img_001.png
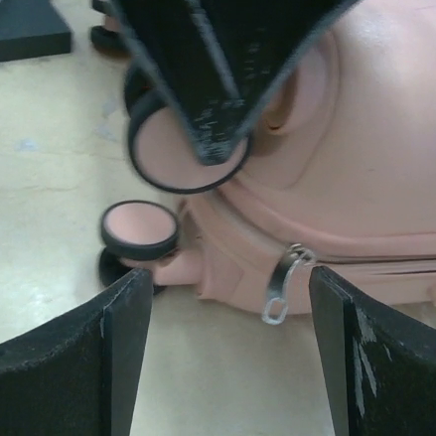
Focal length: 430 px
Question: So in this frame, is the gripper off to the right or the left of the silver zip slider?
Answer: left

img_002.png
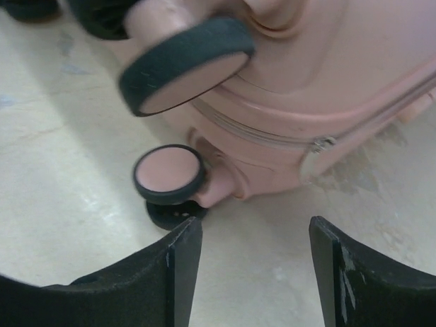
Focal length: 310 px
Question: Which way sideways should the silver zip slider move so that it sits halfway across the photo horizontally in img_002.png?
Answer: left

